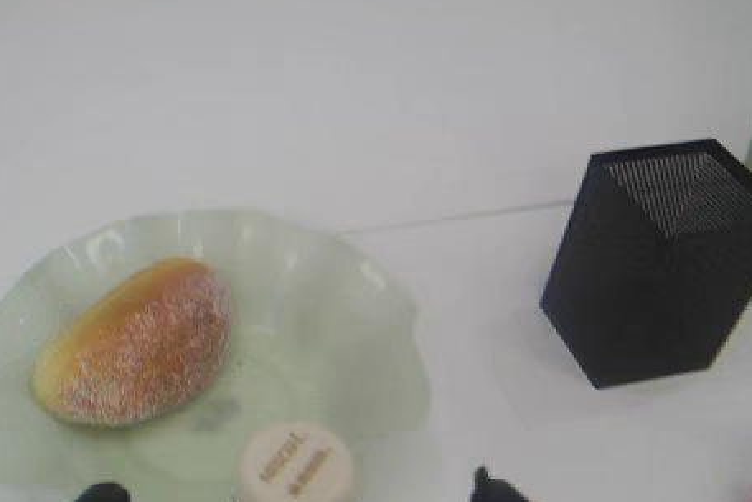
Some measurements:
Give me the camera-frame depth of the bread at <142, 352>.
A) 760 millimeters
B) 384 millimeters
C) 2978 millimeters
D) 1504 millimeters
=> B) 384 millimeters
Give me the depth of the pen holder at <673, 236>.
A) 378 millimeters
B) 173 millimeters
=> A) 378 millimeters
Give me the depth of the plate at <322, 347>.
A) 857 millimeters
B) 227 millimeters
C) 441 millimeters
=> C) 441 millimeters
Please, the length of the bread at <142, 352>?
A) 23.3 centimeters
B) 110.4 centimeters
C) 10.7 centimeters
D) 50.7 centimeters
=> C) 10.7 centimeters
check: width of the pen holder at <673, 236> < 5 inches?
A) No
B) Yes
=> B) Yes
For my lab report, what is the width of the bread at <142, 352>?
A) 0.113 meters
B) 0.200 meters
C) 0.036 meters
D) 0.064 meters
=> D) 0.064 meters
